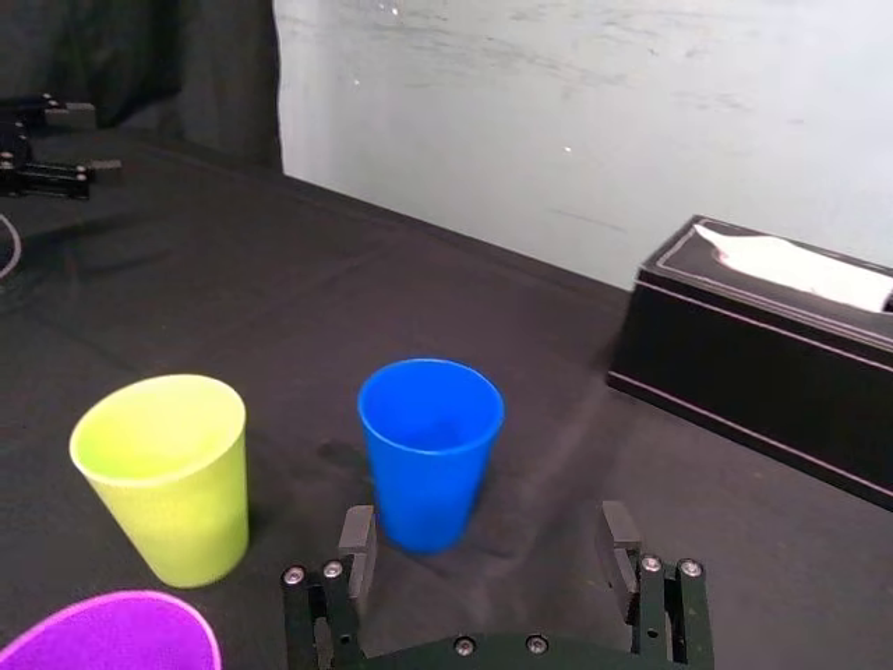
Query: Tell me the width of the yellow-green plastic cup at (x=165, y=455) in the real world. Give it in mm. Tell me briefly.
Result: Best guess: 59 mm.
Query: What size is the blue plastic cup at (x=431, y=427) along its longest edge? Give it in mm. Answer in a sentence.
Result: It measures roughly 94 mm.
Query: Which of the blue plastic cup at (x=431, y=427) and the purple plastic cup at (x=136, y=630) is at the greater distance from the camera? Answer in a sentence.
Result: The blue plastic cup is more distant.
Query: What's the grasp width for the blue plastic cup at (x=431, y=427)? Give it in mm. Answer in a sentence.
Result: I'd put it at 54 mm.
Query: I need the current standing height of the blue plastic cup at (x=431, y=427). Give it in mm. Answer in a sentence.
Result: It stands 84 mm high.
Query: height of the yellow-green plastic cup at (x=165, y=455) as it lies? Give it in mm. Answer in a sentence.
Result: It stands 83 mm high.
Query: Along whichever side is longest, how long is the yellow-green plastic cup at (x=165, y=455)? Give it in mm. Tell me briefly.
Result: 93 mm end to end.
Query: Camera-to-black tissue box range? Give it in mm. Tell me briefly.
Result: 313 mm, roughly.
